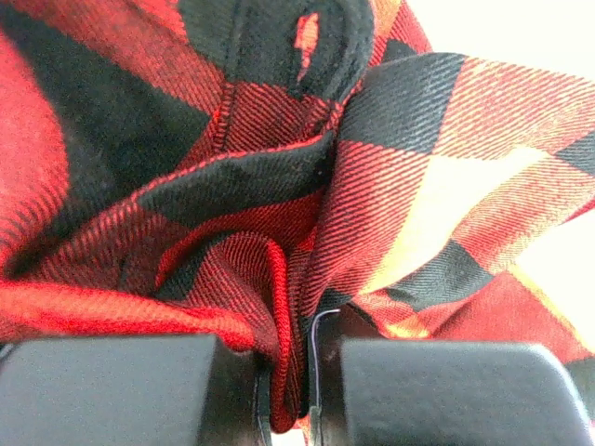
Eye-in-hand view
Along the camera's viewing axis, the spot at (265, 139) is 3.9 inches out.
The spot at (290, 401) sits 3.3 inches from the camera.
The picture puts the spot at (344, 306) at a depth of 3.8 inches.
The z-distance from the camera to the spot at (302, 66) is 3.6 inches.
The spot at (123, 35) has a depth from the camera of 3.9 inches.
Looking through the camera, the spot at (449, 163) is about 3.3 inches away.
From where the picture was taken, the spot at (278, 282) is about 3.6 inches away.
